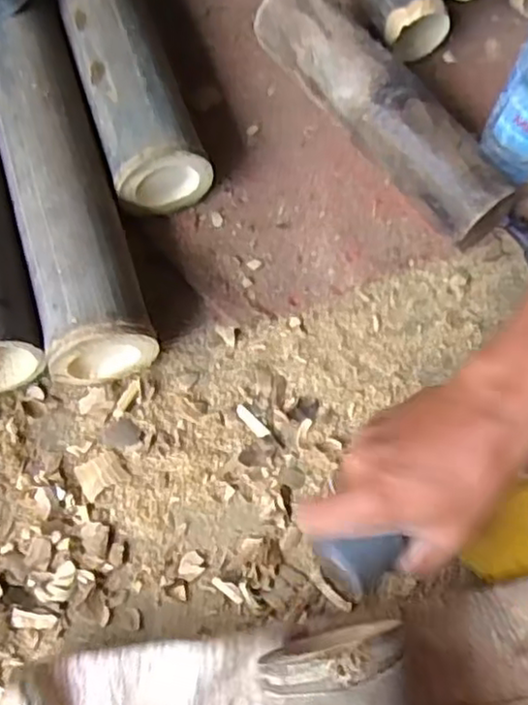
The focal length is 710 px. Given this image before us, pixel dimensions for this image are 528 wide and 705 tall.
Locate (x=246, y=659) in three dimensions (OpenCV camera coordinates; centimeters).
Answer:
(-1.0, 16.4, 37.8)

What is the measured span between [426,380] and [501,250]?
124 mm

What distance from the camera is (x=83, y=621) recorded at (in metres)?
0.427

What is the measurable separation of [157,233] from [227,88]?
0.159 metres

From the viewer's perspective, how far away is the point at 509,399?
1.138ft

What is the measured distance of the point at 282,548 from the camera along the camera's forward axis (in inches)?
17.87

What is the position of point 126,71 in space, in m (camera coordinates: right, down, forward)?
(-0.100, -0.205, 0.506)

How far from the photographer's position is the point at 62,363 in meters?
0.438

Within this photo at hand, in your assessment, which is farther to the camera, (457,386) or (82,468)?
(82,468)

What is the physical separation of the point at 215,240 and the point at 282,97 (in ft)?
0.488

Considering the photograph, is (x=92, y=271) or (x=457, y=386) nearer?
(x=457, y=386)

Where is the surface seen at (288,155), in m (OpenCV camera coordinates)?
(0.019, -0.159, 0.570)

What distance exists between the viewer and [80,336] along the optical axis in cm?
42.3

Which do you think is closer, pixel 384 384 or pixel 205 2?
pixel 384 384

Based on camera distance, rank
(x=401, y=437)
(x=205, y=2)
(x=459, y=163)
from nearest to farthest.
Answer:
(x=401, y=437), (x=459, y=163), (x=205, y=2)

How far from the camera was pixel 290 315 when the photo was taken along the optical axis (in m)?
0.519

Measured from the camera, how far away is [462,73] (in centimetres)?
61.9

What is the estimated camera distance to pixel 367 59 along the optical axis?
52.8 centimetres

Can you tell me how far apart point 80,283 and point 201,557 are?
7.42 inches

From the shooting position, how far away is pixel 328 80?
0.541m

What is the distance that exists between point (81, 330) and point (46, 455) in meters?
0.098

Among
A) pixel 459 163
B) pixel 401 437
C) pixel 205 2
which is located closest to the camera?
pixel 401 437

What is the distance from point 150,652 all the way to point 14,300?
226mm
